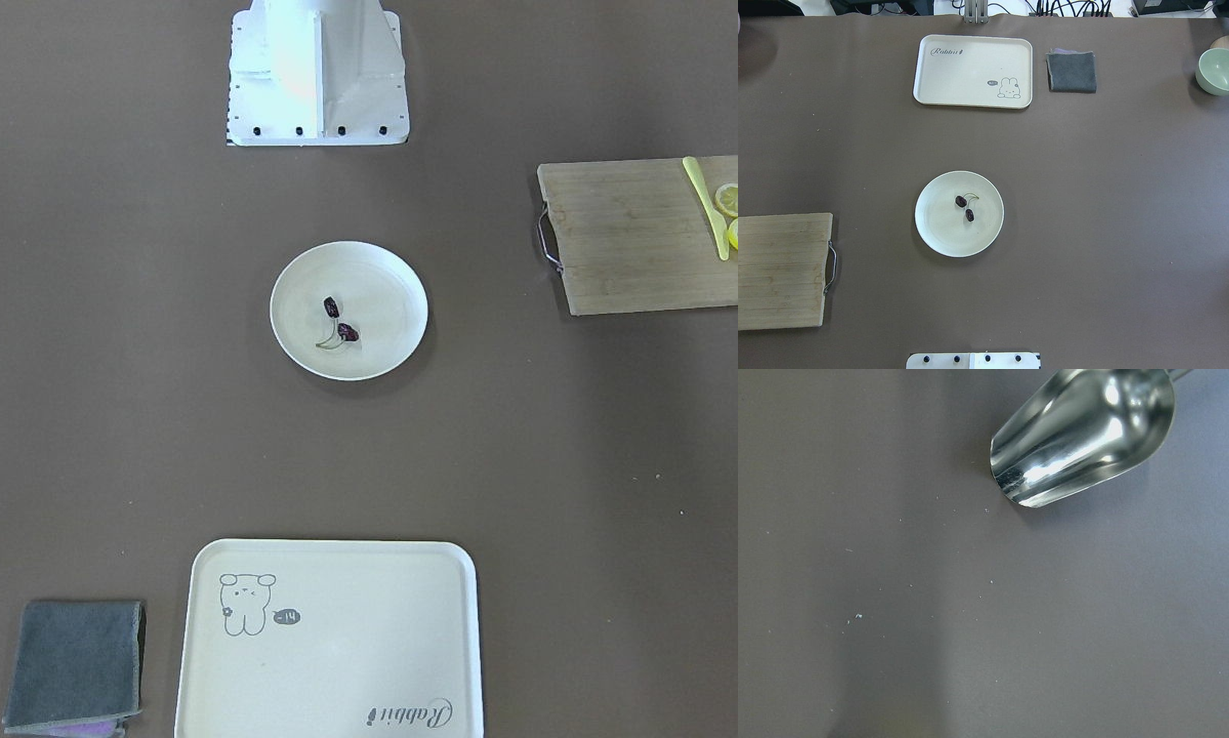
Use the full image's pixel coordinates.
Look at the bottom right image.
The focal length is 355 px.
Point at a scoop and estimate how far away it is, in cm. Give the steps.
Location: (1083, 438)
Edge pixels: (990, 463), (1172, 388)
Size in pixels = sqrt((1172 - 990)^2 + (463 - 388)^2) = 197 px
Physical size ≈ 14.9 cm
Distance from the camera = focal length * physical size / size in pixels = 355 * 14.9 / 197 = 26.9 cm
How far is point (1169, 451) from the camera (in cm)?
31.2
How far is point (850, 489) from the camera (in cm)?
30.8
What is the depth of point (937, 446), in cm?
30.9
